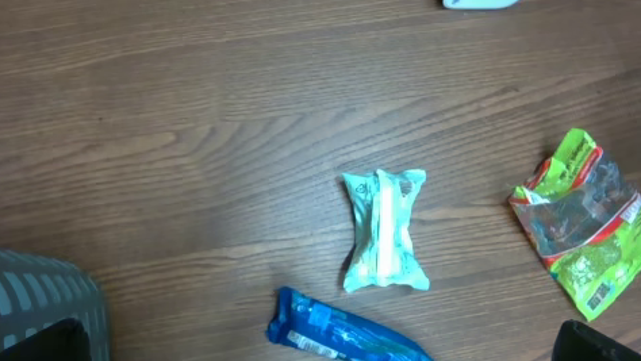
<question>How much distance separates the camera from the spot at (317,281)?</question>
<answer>Somewhere near 44.0 cm.</answer>
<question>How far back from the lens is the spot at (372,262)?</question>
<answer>41.7 cm.</answer>
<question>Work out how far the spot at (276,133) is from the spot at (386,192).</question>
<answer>The distance is about 13.1 cm.</answer>
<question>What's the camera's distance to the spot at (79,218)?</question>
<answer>Estimated at 42.2 cm.</answer>
